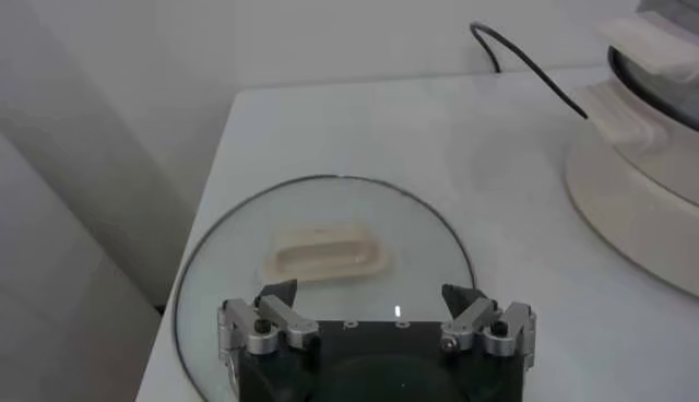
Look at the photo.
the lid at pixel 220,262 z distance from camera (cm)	35.2
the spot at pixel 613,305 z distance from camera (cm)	30.8
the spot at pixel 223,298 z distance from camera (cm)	32.4
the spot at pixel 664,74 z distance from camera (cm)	22.9
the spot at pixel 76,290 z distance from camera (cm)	57.7
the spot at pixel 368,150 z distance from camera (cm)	47.1
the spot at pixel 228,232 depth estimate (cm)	37.7
